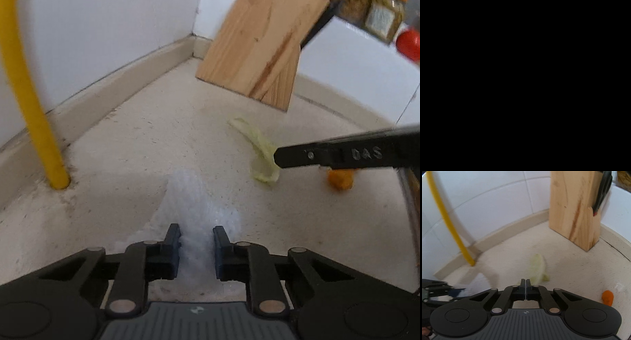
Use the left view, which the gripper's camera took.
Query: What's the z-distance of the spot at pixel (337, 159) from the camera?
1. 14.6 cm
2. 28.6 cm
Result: 1. 14.6 cm
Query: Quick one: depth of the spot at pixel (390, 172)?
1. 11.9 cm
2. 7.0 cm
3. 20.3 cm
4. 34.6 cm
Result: 4. 34.6 cm
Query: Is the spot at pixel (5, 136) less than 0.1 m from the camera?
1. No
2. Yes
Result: 1. No
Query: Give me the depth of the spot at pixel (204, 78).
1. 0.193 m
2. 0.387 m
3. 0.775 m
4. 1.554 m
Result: 2. 0.387 m
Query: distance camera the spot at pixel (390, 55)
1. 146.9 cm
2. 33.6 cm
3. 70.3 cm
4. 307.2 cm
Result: 2. 33.6 cm
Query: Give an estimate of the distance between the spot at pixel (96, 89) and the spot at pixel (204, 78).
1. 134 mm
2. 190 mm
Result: 2. 190 mm
